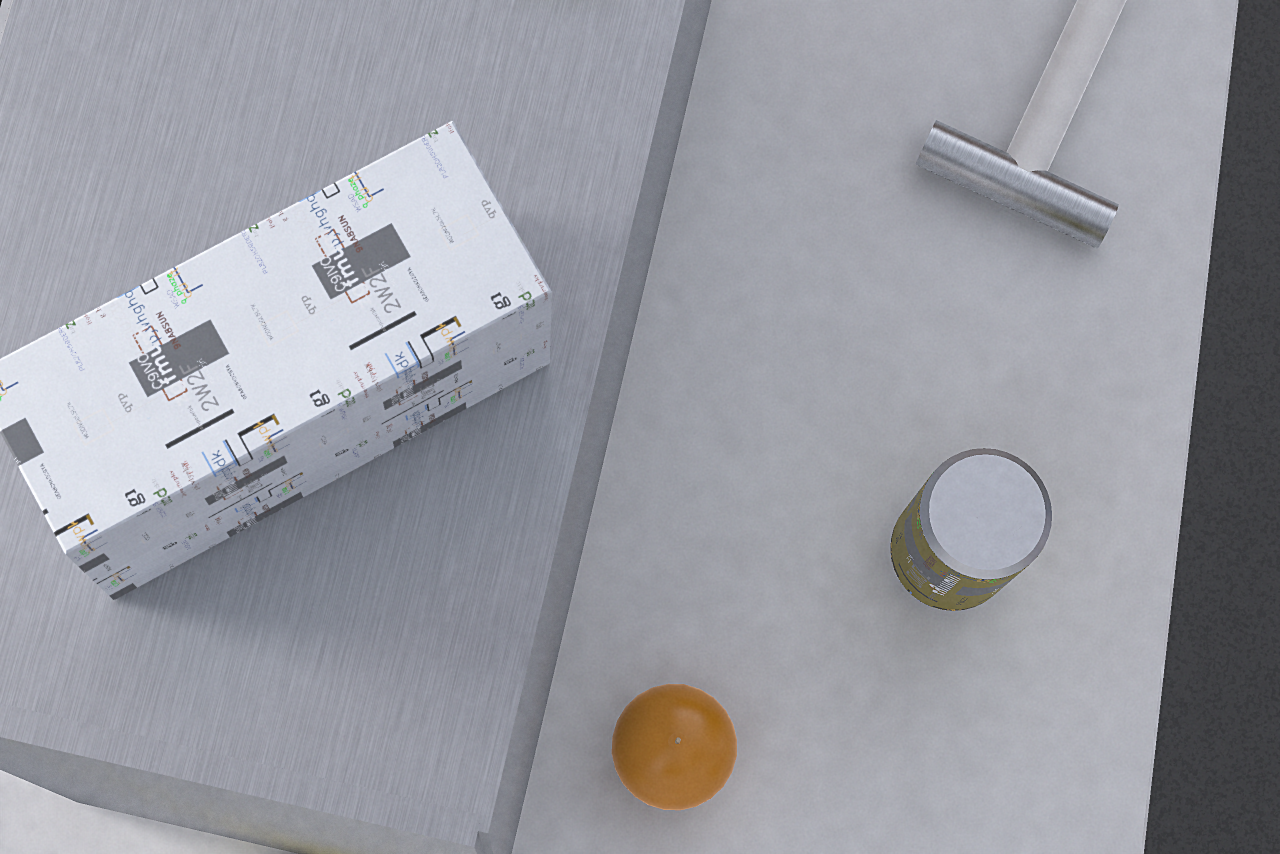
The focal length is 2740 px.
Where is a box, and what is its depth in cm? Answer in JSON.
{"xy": [274, 362], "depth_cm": 85.1}
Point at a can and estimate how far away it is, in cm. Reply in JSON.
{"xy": [971, 529], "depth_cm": 135.1}
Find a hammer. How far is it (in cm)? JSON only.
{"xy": [1038, 138], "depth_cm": 149.6}
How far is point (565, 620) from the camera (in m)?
1.435
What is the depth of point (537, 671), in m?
1.089
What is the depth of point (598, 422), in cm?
115.1
